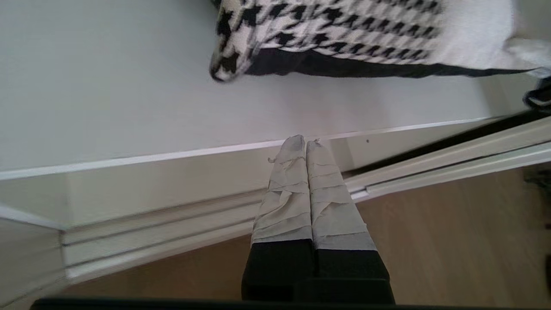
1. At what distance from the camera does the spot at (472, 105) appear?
Maybe 47.3 centimetres.
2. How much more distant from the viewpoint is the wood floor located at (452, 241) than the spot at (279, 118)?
85.2 centimetres.
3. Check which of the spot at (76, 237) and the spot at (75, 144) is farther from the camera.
It would be the spot at (76, 237).
